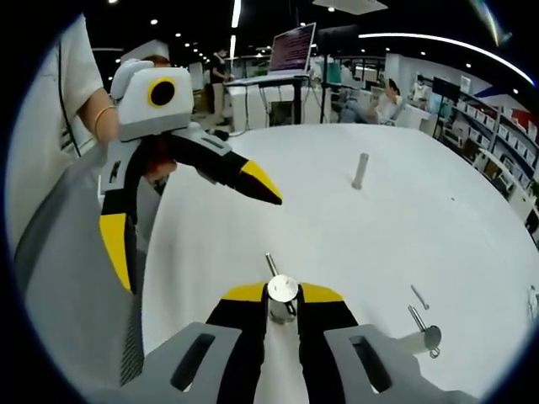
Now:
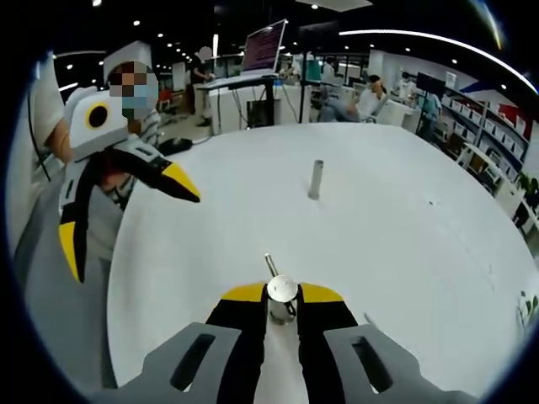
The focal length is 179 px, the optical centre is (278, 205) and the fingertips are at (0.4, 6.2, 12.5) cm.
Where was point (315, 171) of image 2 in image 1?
[361, 163]
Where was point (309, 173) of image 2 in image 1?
[353, 166]
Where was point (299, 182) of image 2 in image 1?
[339, 175]
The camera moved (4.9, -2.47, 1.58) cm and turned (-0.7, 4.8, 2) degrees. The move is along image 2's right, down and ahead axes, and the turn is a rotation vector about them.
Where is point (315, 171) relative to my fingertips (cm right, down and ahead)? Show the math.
Match in image 1: (361, 163)
Lens distortion: too large to triangulate
Estimated depth ≈ 24.7 cm
Right of the camera ≈ 5.3 cm
Down from the camera ≈ -4.9 cm
From the fingertips = (right, down, depth) − fingertips = (5.3, -4.9, 24.7) − (0.4, 6.2, 12.5) = (4.9, -11.1, 12.2) cm
Is that point where the fingertips would close? no
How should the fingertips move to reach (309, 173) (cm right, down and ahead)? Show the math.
Match in image 1: (353, 166)
Lens distortion: too large to triangulate
Estimated depth ≈ 33.3 cm
Right of the camera = (x − centre x) × depth / focal length = (309 − 278) × 33.3 / 179 = 5.8 cm
Down from the camera = (y − centre y) × depth / focal length = (173 − 205) × 33.3 / 179 = -6.0 cm
From the fingertips = (right, down, depth) − fingertips = (5.8, -6.0, 33.3) − (0.4, 6.2, 12.5) = (5.4, -12.2, 20.8) cm
Is that point where the fingertips would close? no
